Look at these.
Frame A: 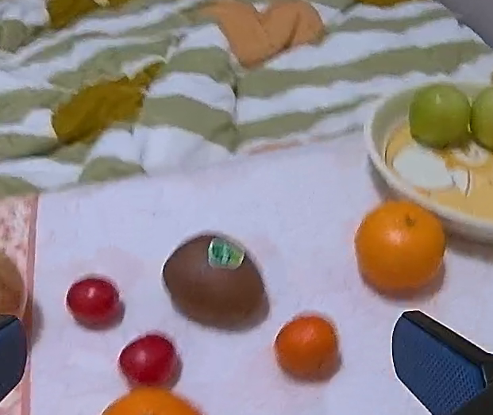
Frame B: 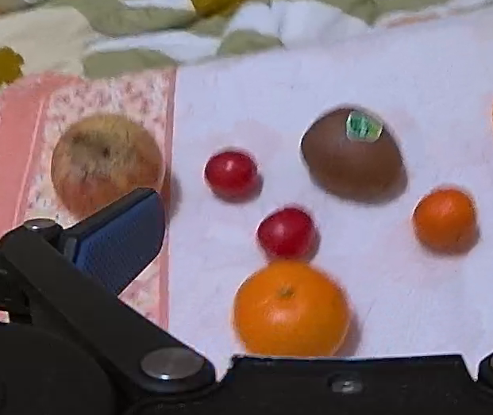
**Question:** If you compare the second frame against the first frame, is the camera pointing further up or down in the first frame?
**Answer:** up

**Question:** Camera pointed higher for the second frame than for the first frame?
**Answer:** no

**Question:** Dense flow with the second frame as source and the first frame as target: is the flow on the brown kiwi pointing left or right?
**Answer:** left

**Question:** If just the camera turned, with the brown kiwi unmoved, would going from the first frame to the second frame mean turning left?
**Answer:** yes

